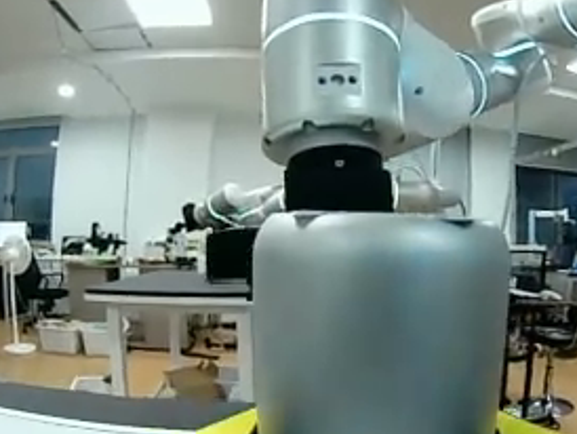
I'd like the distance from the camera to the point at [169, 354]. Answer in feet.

11.3

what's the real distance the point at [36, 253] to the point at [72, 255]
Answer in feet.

4.4

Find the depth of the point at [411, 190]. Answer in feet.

6.2

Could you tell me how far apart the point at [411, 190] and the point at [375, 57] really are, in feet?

5.6

